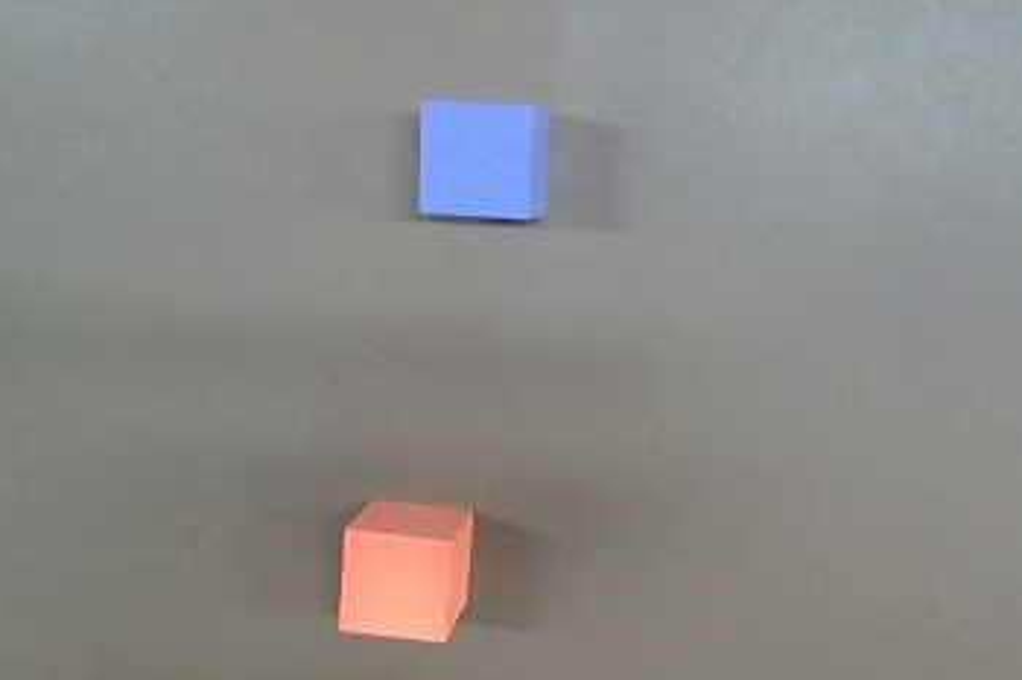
Question: What width must the gripper clear to close on the small sky-blue matte foam cube near <483, 147>? A rough figure will do.
Answer: Approx. 0.07 meters.

Question: Determine the distance from the orange block near <404, 550> to the small sky-blue matte foam cube near <483, 147>. A rough figure will do.
Answer: Approx. 0.23 meters.

